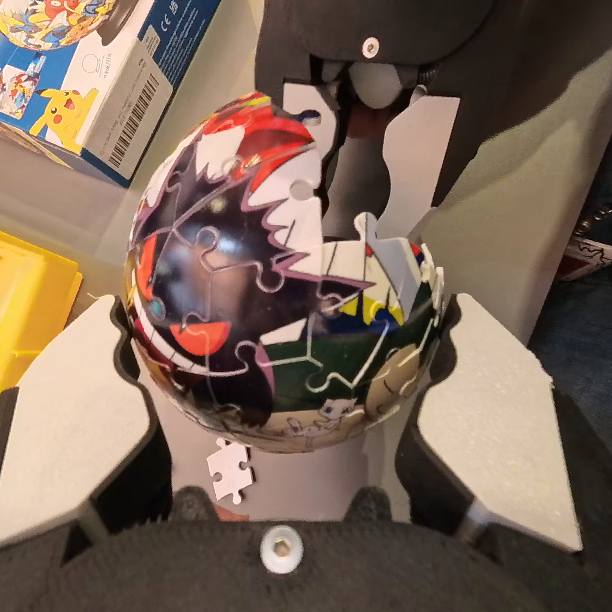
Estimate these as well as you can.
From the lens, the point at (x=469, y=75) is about 5 inches away.
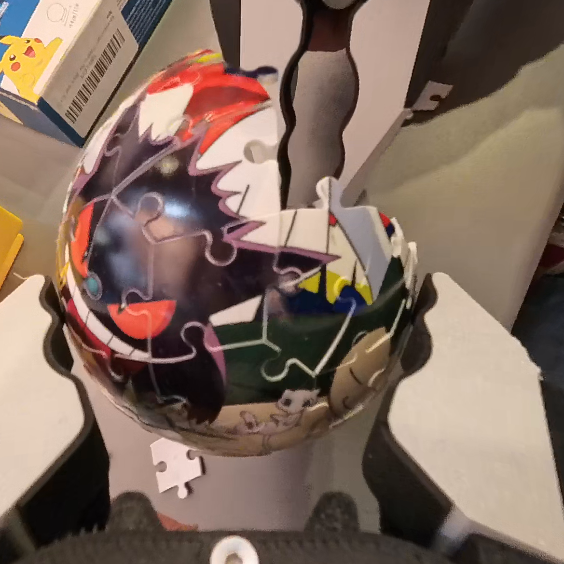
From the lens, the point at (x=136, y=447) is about 8 inches away.
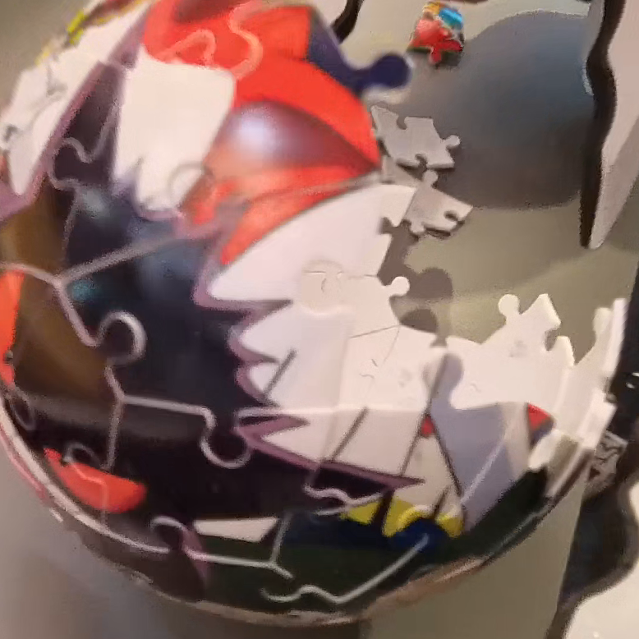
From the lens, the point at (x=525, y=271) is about 11 inches away.
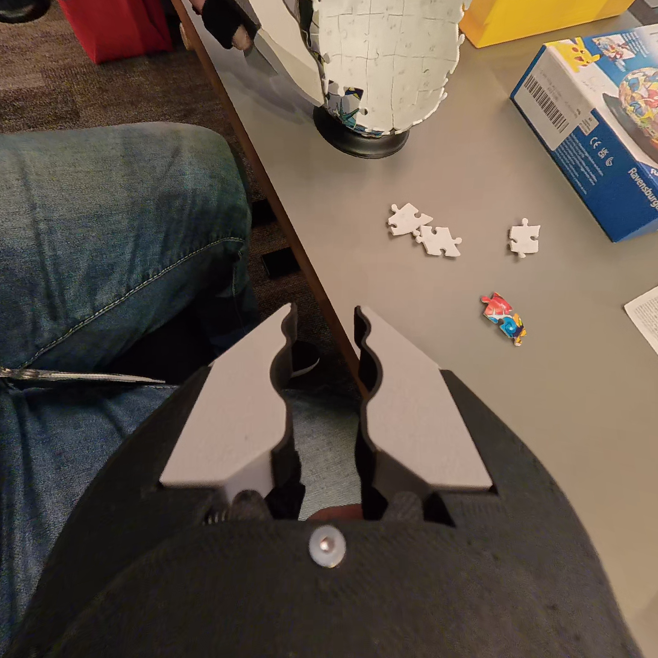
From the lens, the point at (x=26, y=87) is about 43 inches away.
